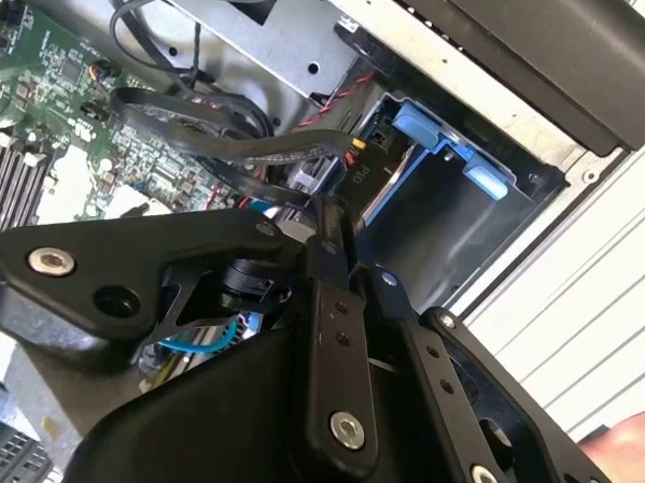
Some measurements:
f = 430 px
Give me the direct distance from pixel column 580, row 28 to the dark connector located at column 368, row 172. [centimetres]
7.7
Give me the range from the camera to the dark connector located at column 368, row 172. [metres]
0.159
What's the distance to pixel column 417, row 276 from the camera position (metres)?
0.210
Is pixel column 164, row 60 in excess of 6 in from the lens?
yes
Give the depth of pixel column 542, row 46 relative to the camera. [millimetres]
123
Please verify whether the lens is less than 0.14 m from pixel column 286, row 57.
no
